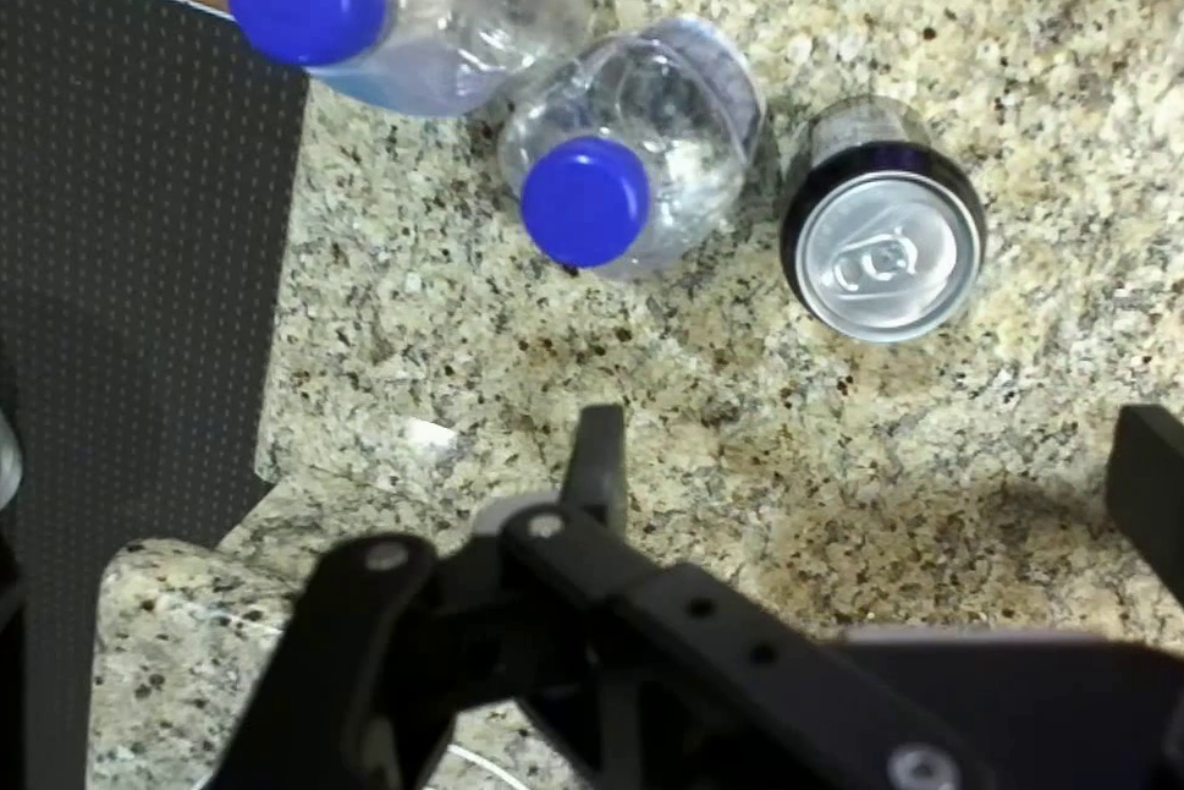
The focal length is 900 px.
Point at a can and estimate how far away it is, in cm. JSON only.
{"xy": [890, 257], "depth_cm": 27.1}
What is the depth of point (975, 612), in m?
0.466
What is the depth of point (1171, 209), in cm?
37.5
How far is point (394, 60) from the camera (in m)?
0.227
